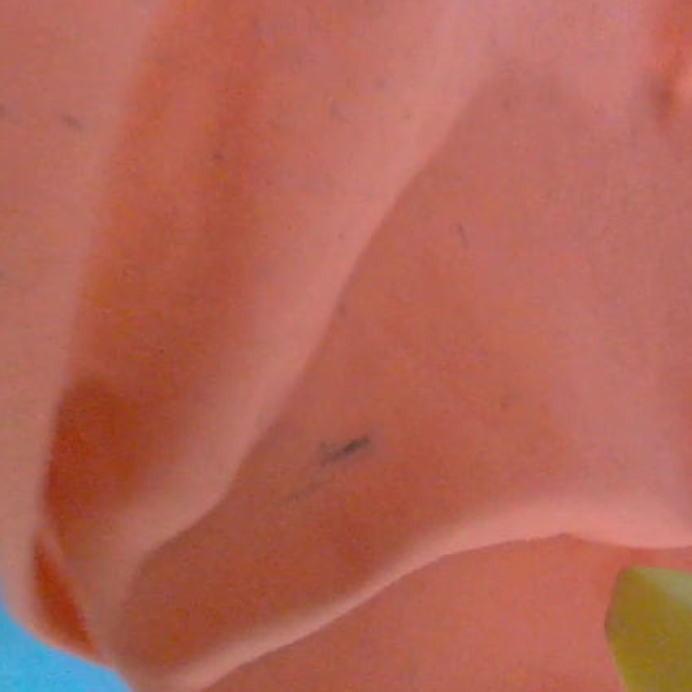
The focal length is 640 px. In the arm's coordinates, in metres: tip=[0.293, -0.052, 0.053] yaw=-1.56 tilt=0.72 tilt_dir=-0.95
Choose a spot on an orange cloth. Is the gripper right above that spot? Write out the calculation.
Orange cloth: pixel (230, 392)
Going straight down, the gripper lands at: (195, 546)
Gap right in the image ≈ 0.005 m
Gap up in the image ≈ 0.029 m
Image right, in the arm's axes = (cos(yaw), sin(yaw)) = (cos(-1.56), sin(-1.56)) = (0.011, -1.000)
Image up, in the arm's axes = (-sin(yaw), cos(yaw)) = (1.000, 0.011)
Move = gap right * image right + gap up * image up = 0.005 * (0.011, -1.000) + 0.029 * (1.000, 0.011) = (0.029, -0.005) m
New position = tip + move = (0.293, -0.052) + (0.029, -0.005) = (0.322, -0.057) m
Distance to move = sqrt(0.029^2 + (-0.005)^2) = 0.029 m
Lined up (within 0.02 m)? 0.029 >= 0.02, so no
